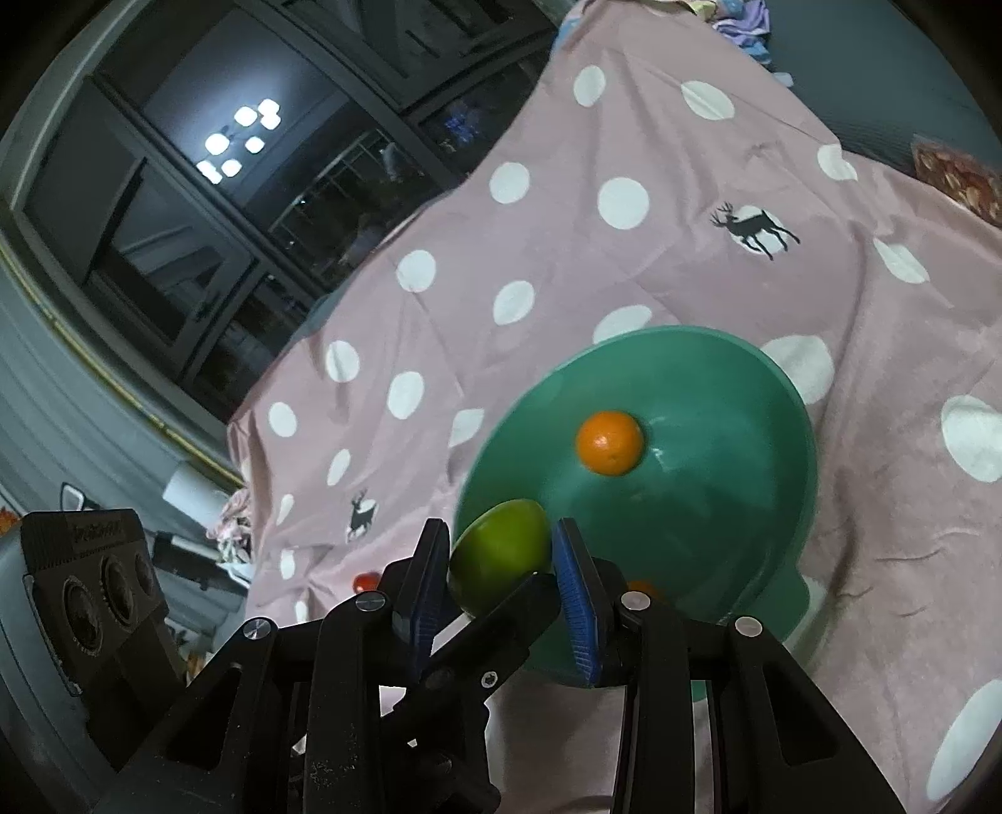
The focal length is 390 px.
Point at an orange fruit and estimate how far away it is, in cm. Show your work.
Pixel: (610, 439)
Edge pixels: (575, 443), (644, 443)
Size in pixels = 644 − 575 = 69 px
Real size ≈ 4.7 cm
Distance = focal length × real size ÷ size in pixels = 390 × 4.7 ÷ 69 = 26.6 cm
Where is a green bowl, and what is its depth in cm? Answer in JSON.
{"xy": [711, 518], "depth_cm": 20.4}
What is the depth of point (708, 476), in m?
0.220
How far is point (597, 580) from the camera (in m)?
0.087
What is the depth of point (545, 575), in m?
0.109
